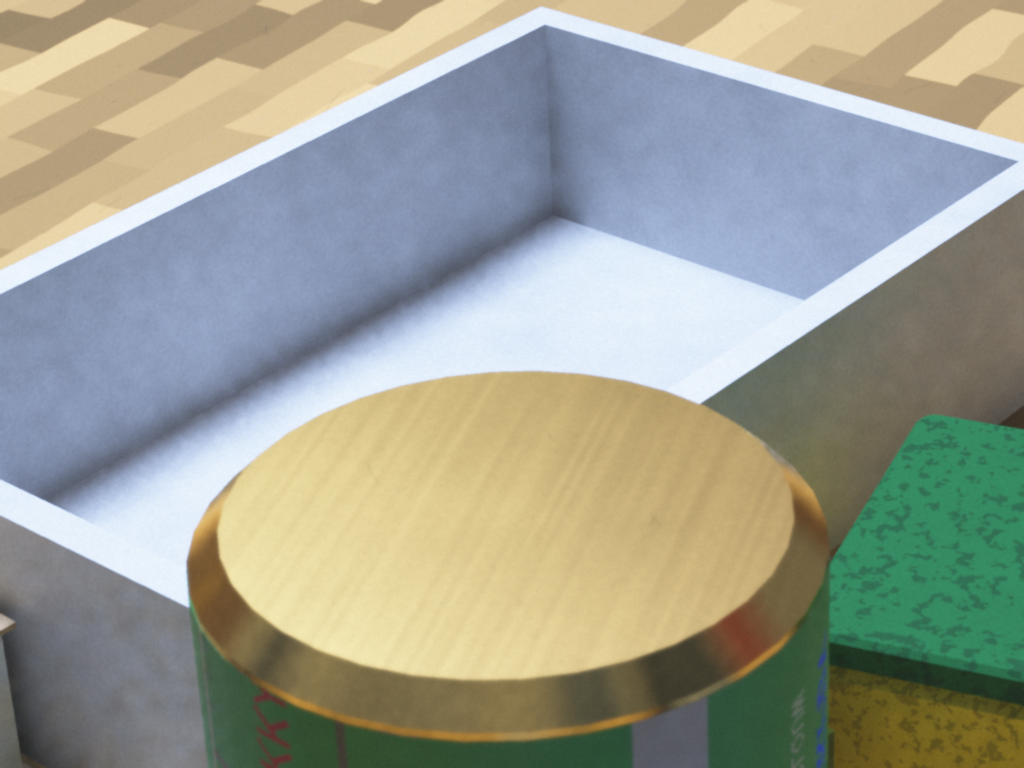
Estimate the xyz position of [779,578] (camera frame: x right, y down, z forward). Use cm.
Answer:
(2.9, 2.1, 31.7)

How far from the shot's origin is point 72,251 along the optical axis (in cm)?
53.0

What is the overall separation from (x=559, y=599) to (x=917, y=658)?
0.437 ft

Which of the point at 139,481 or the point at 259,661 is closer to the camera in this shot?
the point at 259,661

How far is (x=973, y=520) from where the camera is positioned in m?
0.46

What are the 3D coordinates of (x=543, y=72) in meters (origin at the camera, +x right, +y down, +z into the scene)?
(0.007, -0.067, 0.619)

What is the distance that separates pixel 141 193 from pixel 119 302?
12.6 cm

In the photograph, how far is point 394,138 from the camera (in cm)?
58.8

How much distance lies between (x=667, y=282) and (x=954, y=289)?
94 mm

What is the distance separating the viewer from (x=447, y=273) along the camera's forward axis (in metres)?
0.61

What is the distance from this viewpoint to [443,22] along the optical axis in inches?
29.30

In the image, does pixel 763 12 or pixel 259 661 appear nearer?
pixel 259 661

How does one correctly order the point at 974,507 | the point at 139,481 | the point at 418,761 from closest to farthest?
the point at 418,761 < the point at 974,507 < the point at 139,481

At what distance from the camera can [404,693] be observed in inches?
11.90

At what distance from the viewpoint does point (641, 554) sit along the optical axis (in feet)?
1.05

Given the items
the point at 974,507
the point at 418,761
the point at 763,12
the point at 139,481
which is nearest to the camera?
the point at 418,761

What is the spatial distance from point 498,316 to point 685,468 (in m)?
0.26

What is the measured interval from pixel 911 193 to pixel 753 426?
0.10 metres

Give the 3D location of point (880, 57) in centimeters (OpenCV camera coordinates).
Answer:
(9.1, -8.1, 71.2)

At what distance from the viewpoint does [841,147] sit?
574 millimetres

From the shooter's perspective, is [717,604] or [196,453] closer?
[717,604]

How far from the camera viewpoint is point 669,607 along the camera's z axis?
31.1 cm
